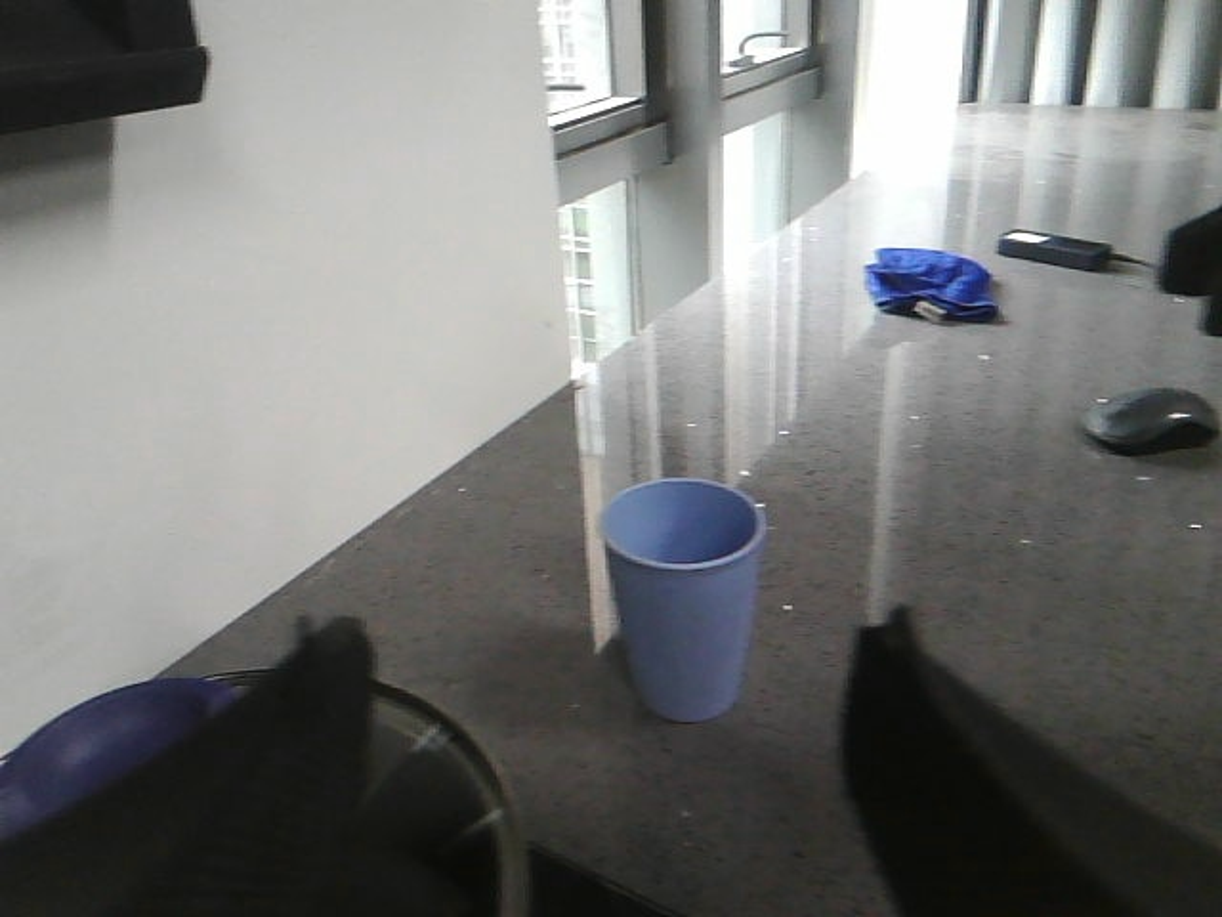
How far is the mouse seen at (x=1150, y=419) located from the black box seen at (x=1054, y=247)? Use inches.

19.2

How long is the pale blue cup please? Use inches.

4.9

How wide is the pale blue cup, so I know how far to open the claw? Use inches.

2.7

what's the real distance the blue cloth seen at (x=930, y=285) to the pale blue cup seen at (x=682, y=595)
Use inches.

27.4

